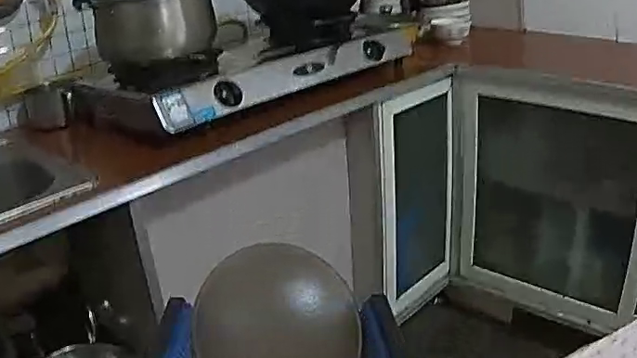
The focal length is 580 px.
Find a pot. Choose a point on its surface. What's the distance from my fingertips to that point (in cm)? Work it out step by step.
Where the fingertips would meet: at (273, 323), depth ≈ 13.1 cm
Pot: at (153, 16), depth ≈ 102.1 cm
Ahead = object depth - fingertip depth = 102.1 - 13.1 = 89.0 cm
Right of the fingertips ≈ -22.3 cm
Down from the fingertips ≈ -32.6 cm
Straight-line distance = √(ahead² + right² + down²) = √(89.0² + (-22.3)² + (-32.6)²) = 97.4 cm
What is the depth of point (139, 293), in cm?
94.7
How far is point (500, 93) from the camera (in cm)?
130.5
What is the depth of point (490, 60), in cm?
138.5
